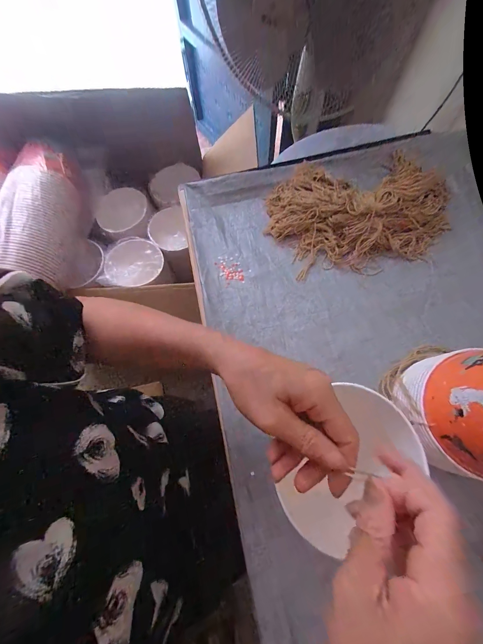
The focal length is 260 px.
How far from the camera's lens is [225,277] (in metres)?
0.517

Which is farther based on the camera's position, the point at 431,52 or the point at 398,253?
the point at 431,52

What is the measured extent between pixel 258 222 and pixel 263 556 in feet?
1.806

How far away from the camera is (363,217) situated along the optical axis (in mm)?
498

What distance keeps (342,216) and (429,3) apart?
2.291 feet

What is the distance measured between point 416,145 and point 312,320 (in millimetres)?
500

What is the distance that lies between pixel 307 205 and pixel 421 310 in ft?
0.952

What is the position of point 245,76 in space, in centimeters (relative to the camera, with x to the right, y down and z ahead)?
(2.1, -123.5, 131.4)

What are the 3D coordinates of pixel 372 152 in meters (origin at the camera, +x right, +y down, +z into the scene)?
(0.282, -0.365, 0.563)

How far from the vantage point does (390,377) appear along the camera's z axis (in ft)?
1.422

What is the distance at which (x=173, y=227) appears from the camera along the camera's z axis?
2.766 feet

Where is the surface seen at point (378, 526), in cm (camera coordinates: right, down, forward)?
(8.6, 12.8, 16.7)

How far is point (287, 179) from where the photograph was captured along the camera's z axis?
1.855 ft

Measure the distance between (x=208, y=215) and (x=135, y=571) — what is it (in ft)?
1.806

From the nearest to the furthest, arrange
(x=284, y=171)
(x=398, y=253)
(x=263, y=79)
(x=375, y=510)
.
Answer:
(x=375, y=510) → (x=398, y=253) → (x=284, y=171) → (x=263, y=79)

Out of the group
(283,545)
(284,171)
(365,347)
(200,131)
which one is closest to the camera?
(283,545)

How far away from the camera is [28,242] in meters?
0.647

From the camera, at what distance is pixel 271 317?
0.478 meters

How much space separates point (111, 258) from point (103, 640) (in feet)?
2.503

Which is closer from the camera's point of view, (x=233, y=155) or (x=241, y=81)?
(x=233, y=155)

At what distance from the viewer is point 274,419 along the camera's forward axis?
202 mm

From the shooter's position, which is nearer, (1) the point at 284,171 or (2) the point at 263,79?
(1) the point at 284,171

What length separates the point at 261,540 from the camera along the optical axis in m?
0.347
